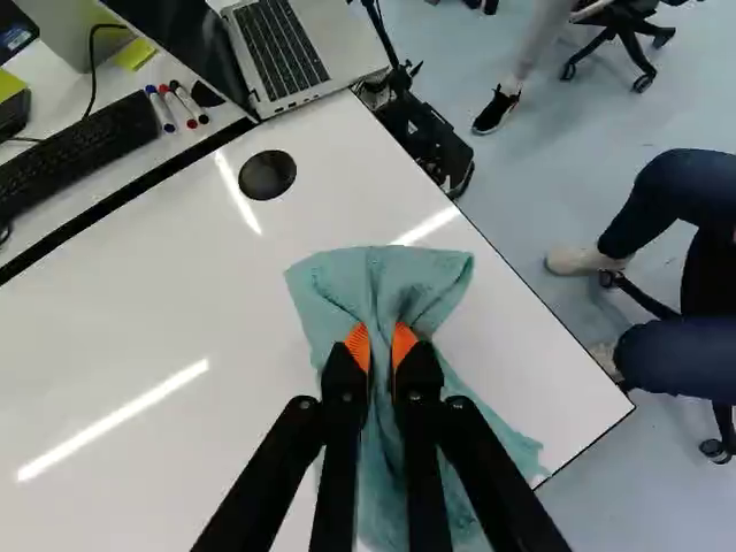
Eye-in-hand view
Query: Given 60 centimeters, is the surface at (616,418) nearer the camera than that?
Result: Yes.
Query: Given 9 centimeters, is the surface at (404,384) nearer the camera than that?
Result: No.
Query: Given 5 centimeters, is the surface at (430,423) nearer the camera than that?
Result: No.
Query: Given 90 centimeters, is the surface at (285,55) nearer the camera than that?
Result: Yes.
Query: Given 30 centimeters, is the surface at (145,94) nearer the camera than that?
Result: No.
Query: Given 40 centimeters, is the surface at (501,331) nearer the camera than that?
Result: Yes.
